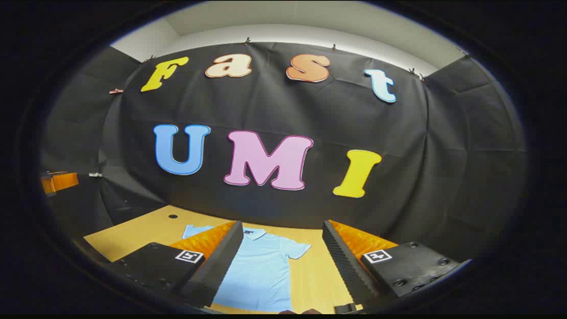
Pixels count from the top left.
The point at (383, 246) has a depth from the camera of 7.2 cm.
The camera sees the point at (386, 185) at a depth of 65.5 cm.
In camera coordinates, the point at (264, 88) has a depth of 55.8 cm.
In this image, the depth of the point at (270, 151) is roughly 62.8 cm.
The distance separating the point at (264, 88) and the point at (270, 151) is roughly 30.0 cm.
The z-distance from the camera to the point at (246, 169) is 65.1 cm.
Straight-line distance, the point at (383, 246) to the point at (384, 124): 68.5 cm.
